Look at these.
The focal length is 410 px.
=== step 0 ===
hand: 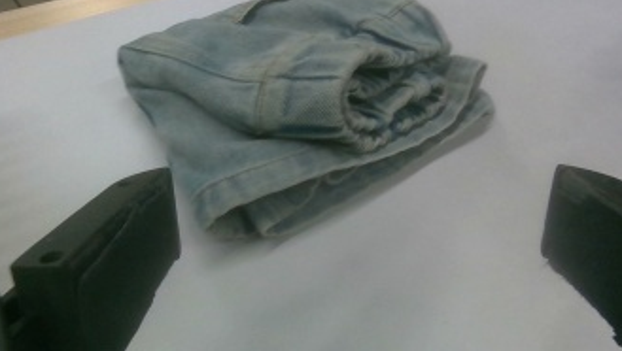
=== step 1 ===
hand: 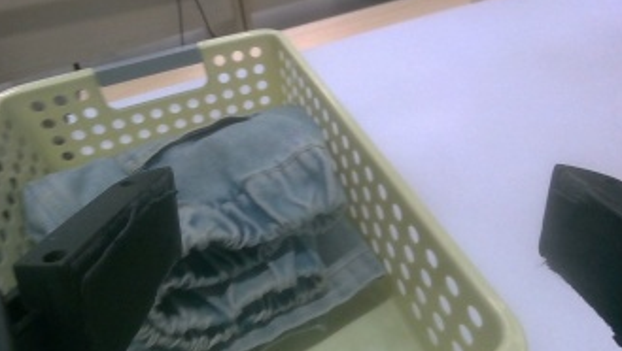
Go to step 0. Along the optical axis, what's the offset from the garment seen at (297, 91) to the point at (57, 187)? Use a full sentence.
The range offset of the point at (57, 187) beyond the garment seen at (297, 91) is 0.030 m.

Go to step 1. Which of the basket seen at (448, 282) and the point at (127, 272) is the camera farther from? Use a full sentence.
Between the basket seen at (448, 282) and the point at (127, 272), the greater distance from the camera belongs to the basket seen at (448, 282).

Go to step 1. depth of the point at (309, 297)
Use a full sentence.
The range from the camera to the point at (309, 297) is 0.222 m.

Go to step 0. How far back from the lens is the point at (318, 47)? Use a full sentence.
The point at (318, 47) appears at a camera distance of 0.206 m.

